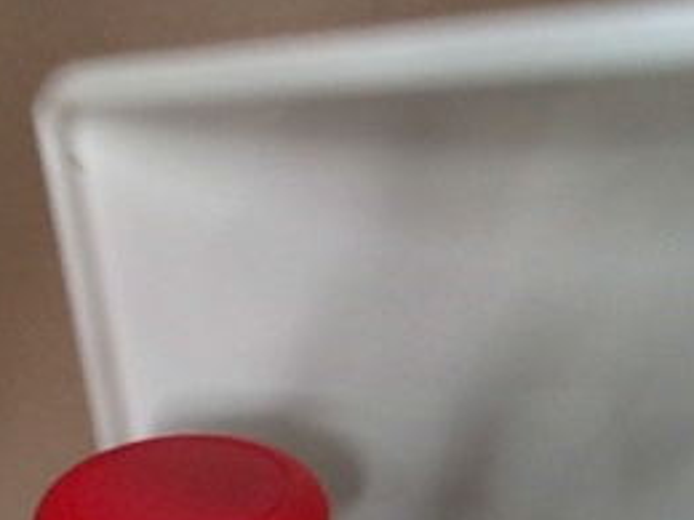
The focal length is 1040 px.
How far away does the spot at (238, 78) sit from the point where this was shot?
15.5 centimetres.
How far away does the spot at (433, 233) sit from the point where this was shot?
16.4 centimetres.
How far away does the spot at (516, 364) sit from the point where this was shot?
17.1 centimetres.
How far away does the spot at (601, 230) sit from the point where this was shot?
16.4 centimetres.
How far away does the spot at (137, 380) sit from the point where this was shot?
17.0 centimetres.
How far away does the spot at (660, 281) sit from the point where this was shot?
16.7 centimetres.
